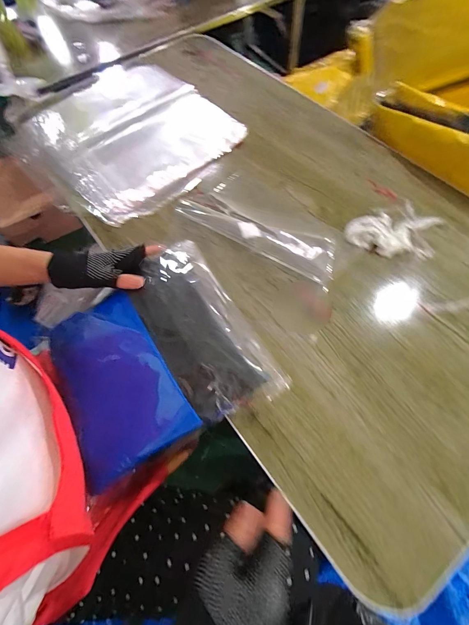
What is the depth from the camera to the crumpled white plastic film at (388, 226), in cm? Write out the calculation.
Edge pixels: (348, 222), (432, 255)
Actual size across the line of sight ≈ 15.9 cm
Size in pixels = √((432 − 348)² + (255 − 222)²) = 90 px
Focal length ≈ 290 px
Depth = focal length × actual size / size in pixels = 290 × 15.9 / 90 = 51.2 cm
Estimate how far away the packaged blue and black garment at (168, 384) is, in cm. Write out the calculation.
Edge pixels: (88, 487), (284, 376)
Actual size across the line of sight ≈ 29.9 cm
Size in pixels = √((284 − 88)² + (487 − 376)²) = 225 px
Depth = focal length × actual size / size in pixels = 290 × 29.9 / 225 = 38.5 cm
